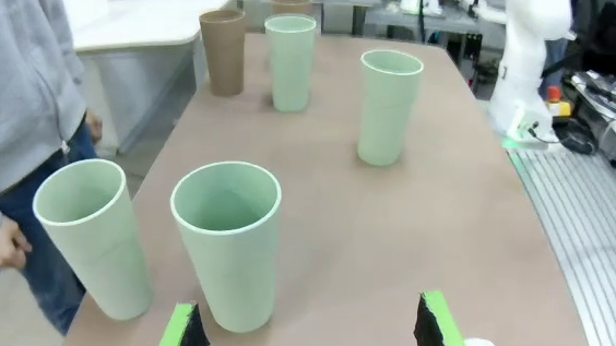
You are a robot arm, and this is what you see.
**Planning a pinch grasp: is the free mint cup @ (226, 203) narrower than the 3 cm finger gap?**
No

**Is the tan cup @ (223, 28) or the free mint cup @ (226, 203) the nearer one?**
The free mint cup, by the look of it.

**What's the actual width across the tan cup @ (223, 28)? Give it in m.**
About 0.07 m across.

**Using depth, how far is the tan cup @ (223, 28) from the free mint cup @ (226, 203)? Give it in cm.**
Just about 45 cm.

